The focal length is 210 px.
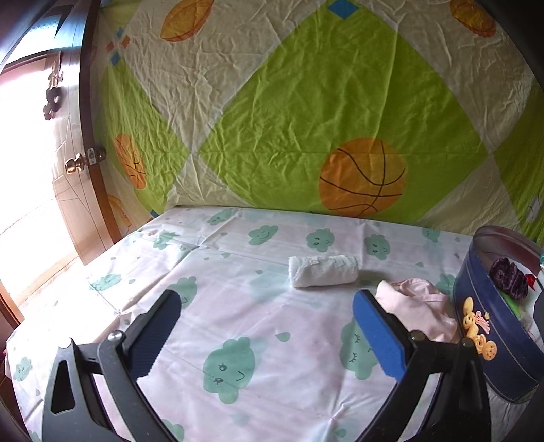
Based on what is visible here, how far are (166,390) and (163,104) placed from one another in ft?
1.568

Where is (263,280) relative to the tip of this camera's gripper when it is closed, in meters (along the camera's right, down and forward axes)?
(-0.003, 0.024, 0.119)

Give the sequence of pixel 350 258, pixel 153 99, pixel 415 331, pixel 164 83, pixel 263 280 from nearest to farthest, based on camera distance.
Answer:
pixel 415 331, pixel 350 258, pixel 263 280, pixel 164 83, pixel 153 99

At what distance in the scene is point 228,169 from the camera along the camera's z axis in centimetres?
37.3

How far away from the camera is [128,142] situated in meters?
0.425

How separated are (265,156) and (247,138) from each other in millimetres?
44

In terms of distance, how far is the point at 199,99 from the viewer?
312 mm

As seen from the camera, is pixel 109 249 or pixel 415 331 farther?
pixel 109 249

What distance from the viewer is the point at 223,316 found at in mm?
203

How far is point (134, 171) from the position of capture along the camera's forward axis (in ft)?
1.541

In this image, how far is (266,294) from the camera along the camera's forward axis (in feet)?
0.747

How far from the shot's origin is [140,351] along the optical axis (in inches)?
2.47

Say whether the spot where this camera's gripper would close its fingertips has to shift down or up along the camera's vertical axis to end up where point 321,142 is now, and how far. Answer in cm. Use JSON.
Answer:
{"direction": "up", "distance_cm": 17.1}

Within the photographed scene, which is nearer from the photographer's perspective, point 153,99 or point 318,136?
point 318,136

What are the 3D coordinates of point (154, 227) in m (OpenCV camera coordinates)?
(-0.245, -0.010, 0.411)

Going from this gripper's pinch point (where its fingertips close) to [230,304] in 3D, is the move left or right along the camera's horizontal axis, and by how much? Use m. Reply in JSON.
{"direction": "left", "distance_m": 0.039}

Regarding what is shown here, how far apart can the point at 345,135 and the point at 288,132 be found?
8.9 cm

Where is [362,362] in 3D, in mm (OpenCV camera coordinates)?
(82, 111, 137)

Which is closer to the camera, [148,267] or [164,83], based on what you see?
[148,267]

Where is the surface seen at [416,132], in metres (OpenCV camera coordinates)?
(0.221, -0.147, 0.219)

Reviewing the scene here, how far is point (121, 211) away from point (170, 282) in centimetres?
58.6

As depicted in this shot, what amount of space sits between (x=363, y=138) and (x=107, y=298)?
438 mm

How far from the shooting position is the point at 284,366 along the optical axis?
14.8 centimetres

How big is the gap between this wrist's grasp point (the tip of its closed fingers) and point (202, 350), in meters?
0.102

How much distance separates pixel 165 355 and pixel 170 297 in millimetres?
115

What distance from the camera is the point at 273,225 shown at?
374mm

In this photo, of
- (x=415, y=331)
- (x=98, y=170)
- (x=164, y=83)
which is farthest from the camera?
(x=98, y=170)
